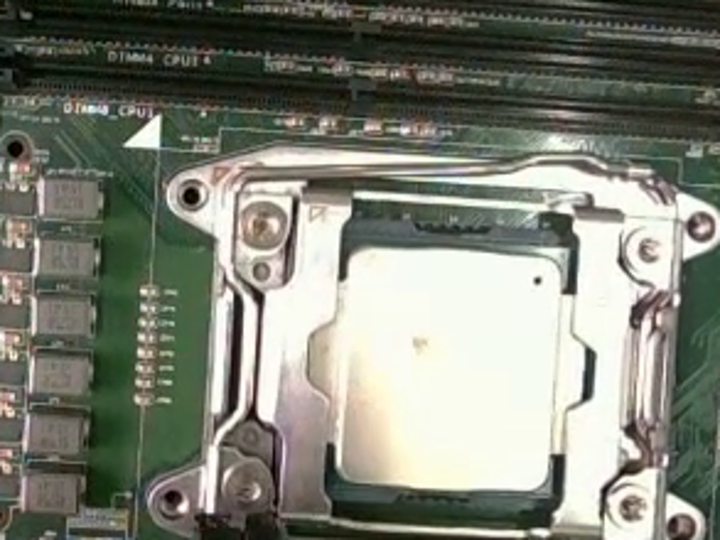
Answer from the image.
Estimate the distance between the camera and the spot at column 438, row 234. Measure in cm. 18.1 cm
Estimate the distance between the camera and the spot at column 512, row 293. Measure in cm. 18.0 cm
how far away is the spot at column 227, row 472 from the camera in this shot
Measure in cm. 17.4 cm
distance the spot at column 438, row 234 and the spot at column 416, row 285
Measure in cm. 1.1 cm
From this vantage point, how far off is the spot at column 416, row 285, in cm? 17.7 cm
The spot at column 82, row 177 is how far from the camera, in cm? 16.6 cm
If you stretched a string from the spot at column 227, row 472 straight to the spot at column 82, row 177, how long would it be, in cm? 5.8 cm
